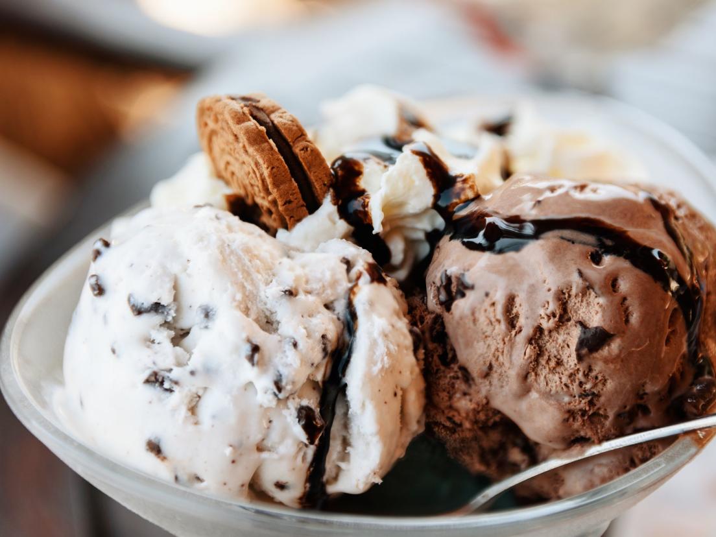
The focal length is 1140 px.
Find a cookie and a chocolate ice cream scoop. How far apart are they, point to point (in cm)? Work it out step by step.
Cookie: at (264, 156), depth ≈ 20.2 cm
Chocolate ice cream scoop: at (573, 320), depth ≈ 19.6 cm
Gap across the image ≈ 6.1 cm
Depth gap = 20.2 − 19.6 = 0.6 cm
Straight-line distance = √(gap across the image² + depth gap²) = √(6.1² + 0.6²) = 6.1 cm
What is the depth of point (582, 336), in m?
0.20
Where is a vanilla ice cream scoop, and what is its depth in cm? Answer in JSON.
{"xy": [242, 360], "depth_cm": 18.6}
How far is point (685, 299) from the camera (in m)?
0.20
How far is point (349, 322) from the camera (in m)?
0.20
